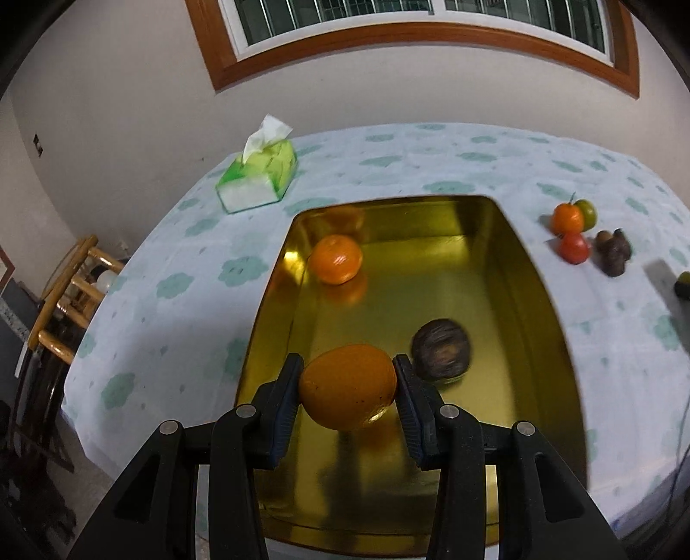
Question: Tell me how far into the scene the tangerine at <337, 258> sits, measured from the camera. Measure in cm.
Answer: It's 20.8 centimeters away.

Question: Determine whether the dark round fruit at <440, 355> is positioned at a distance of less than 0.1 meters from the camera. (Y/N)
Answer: N

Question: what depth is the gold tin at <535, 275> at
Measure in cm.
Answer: Estimated at 13.6 centimeters.

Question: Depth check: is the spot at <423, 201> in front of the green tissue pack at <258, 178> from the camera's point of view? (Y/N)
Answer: Y

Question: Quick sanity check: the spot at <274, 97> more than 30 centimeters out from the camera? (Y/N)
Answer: Y

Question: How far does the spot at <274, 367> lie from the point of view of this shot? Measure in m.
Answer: Maybe 0.166 meters.

